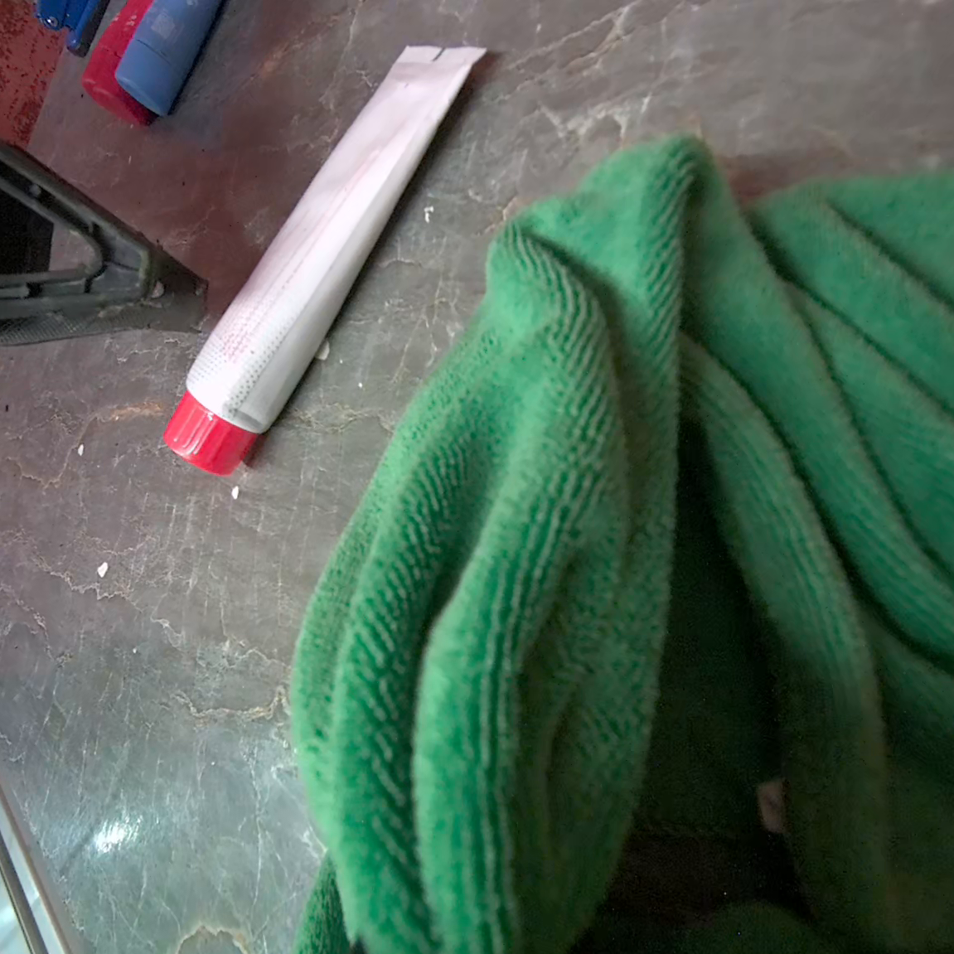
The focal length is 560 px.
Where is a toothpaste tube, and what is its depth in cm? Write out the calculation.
Position in the image: (264, 341)
Edge pixels: (190, 462), (443, 49)
Size in the image = √((443 − 190)² + (462 − 49)²) = 484 px
Real size ≈ 16.6 cm
Depth = focal length × real size ÷ size in the image = 560 × 16.6 ÷ 484 = 19.2 cm
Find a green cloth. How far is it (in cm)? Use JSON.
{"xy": [806, 504], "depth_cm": 8.9}
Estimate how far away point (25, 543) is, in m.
0.328
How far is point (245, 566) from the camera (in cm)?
20.8
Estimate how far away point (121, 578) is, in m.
0.256
